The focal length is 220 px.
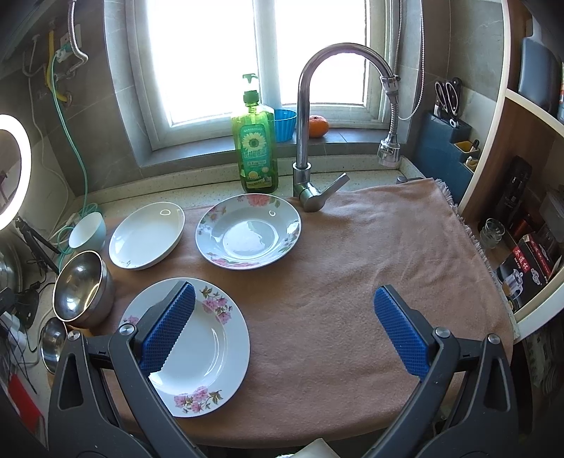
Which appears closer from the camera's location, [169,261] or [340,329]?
[340,329]

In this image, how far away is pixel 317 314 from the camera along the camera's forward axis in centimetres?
28.0

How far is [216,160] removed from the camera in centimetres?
54.3

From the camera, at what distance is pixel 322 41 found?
1.566 ft

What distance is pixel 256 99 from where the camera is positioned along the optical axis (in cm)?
38.9

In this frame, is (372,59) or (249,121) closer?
(372,59)

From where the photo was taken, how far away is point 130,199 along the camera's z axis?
0.553 meters

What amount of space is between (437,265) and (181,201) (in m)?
0.600

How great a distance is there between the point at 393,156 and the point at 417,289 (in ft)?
0.856

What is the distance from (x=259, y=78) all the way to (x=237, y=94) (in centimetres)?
8.5

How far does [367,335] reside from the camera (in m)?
0.252

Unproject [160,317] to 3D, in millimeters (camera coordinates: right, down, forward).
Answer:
(-54, 42, 78)

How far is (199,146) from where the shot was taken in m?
0.569

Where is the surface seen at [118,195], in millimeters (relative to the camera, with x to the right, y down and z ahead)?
(-526, -88, 547)

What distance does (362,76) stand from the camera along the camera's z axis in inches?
22.48

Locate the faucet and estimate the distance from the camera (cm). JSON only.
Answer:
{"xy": [307, 116], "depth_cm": 34.4}

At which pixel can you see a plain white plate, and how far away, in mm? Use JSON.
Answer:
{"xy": [146, 234], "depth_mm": 394}

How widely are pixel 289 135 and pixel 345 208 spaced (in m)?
0.266

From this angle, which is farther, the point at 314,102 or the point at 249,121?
the point at 314,102

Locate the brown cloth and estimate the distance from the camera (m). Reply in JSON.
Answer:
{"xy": [370, 268], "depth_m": 0.325}
